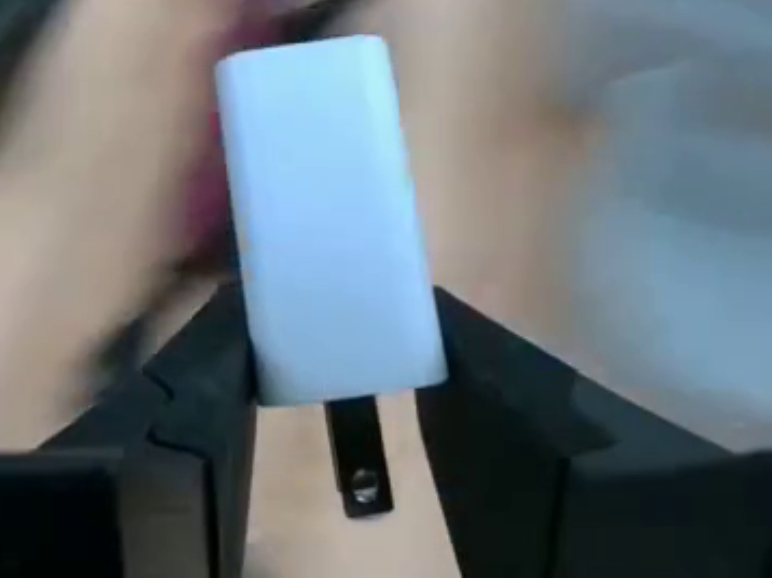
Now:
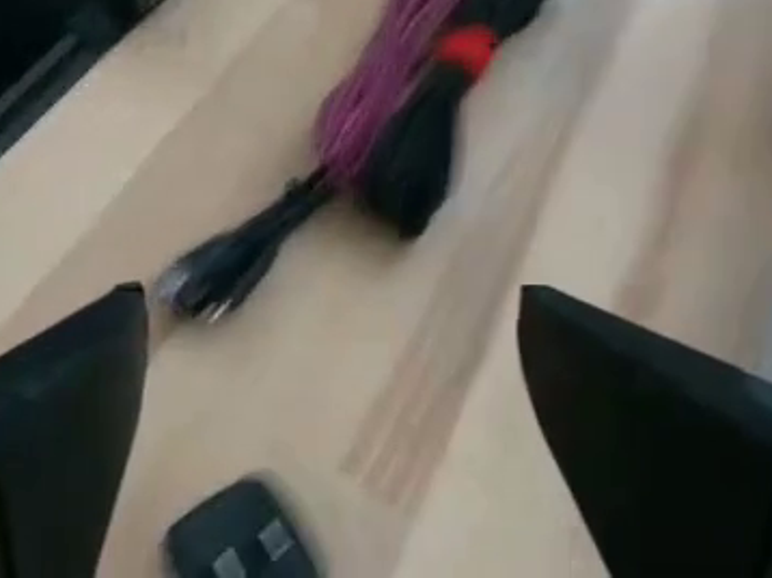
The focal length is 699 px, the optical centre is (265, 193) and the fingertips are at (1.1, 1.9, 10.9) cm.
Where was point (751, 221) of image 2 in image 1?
[532, 188]
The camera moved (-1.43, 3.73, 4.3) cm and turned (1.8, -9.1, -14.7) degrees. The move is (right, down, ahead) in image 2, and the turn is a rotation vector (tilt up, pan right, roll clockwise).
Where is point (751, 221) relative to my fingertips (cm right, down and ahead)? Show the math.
Same point in image 1: (532, 188)
Lens distortion: small
Without the rotation = (532, 188) rotated by (-1.8, 9.1, 14.7) degrees = (657, 299)
Disparity in x = 657 - 751 = -94 px
Pixels from centre = 657 - 265 = 392 px
Depth = (focal length * move right - pixels from centre * move ahead) / disparity = (699 * (-1.43) - 392 * 4.3) / (-94) = (-999.57 - 1685.6) / (-94) = -2685.17 / (-94) = 28.6 cm
Right of the camera ~ 20.1 cm
Down from the camera ~ 1.2 cm
Offset = (right, down, depth) - fingertips = (20.1, 1.2, 28.6) - (1.1, 1.9, 10.9) = (19.0, -0.7, 17.7) cm
Would closing now pinch that exact spot? no
